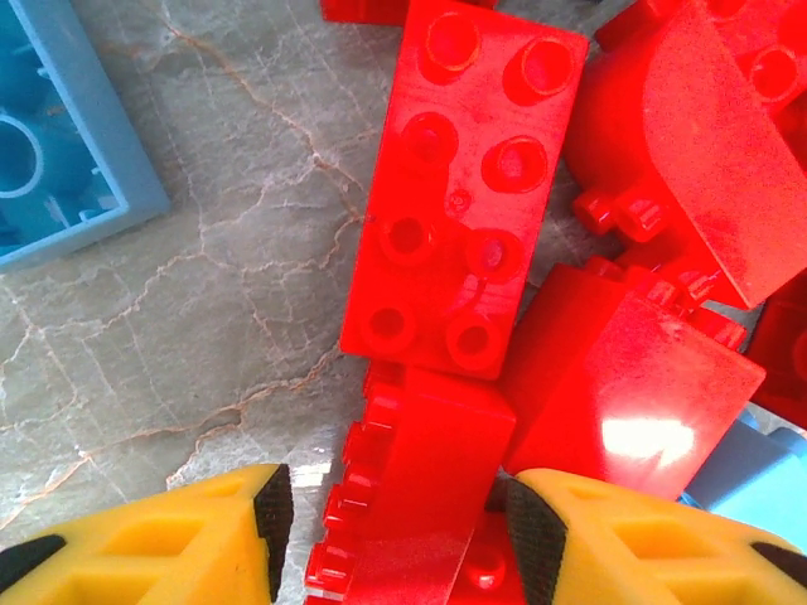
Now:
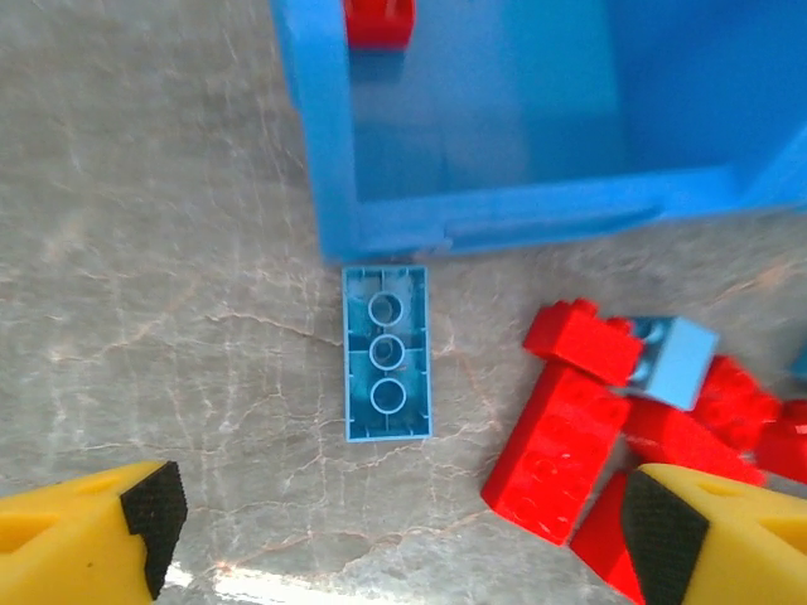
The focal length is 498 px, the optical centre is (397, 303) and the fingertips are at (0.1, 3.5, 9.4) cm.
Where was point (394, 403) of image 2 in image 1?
[24, 175]
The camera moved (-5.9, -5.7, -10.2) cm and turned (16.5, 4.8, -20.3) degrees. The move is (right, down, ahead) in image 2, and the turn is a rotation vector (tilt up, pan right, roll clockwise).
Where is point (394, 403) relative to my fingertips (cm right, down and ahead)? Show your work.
In image 1: (24, 175)
Lens distortion: small
Without the rotation = (24, 175) rotated by (-16.5, -4.8, 20.3) degrees = (28, 188)
Shift in x = 28 - 394 = -366 px
Pixels from centre = 28 - 397 = -369 px
Depth = (focal length * move right - pixels from centre * move ahead) / shift = (498 * (-5.9) - (-369) * (-10.2)) / (-366) = (-2938.2 - 3763.8) / (-366) = -6702 / (-366) = 18.3 cm
Right of the camera = (x - centre x) * depth / focal length = (394 - 397) * 18.3 / 498 = -0.1 cm
Down from the camera = (y - centre y) * depth / focal length = (403 - 303) * 18.3 / 498 = 3.7 cm
Offset = (right, down, depth) - fingertips = (-0.1, 3.7, 18.3) - (0.1, 3.5, 9.4) = (-0.2, 0.2, 8.9) cm
Is that point where the fingertips would close? no
